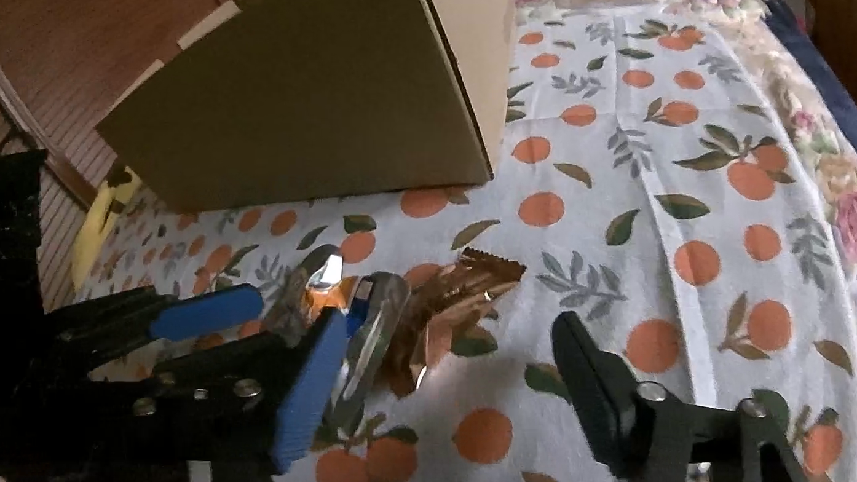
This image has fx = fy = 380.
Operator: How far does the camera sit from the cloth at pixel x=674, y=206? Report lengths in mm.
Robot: Estimated at 145 mm.
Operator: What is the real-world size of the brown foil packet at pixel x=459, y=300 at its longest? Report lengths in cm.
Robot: Around 6.8 cm long.
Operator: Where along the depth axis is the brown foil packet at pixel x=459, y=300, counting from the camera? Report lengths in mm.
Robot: The camera is 142 mm from the brown foil packet at pixel x=459, y=300.
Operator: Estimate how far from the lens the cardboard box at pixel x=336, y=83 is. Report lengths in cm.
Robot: The depth is 15.1 cm.
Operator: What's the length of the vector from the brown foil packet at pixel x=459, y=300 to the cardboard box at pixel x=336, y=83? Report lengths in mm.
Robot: Roughly 103 mm in a straight line.
